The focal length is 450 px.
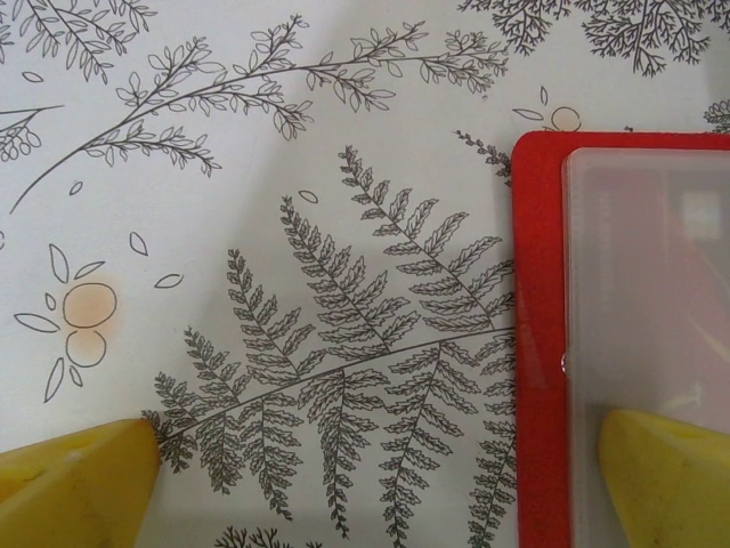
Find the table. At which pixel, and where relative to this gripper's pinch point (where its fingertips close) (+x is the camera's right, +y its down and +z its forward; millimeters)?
(285, 171), offset (-22, -60, 17)

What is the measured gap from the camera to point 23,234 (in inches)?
4.24

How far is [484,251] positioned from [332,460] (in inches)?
2.35

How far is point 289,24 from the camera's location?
117mm

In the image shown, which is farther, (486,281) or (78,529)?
(486,281)

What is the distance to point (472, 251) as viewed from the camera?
107 millimetres

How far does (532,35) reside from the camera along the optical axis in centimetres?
11.7

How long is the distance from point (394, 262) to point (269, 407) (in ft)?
0.144

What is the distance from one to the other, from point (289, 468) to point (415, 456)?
0.093 ft

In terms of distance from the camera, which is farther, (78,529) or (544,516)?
(544,516)

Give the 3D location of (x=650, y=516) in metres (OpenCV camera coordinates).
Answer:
(0.050, 0.043, 0.078)

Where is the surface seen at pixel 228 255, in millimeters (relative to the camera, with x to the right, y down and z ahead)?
(-34, -5, 107)

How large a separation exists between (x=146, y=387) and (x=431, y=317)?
0.222 feet

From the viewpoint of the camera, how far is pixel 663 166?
0.346 feet

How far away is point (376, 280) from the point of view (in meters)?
0.106

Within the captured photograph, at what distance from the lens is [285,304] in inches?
4.12

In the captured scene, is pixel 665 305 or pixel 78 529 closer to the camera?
pixel 78 529

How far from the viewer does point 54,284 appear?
0.347 ft
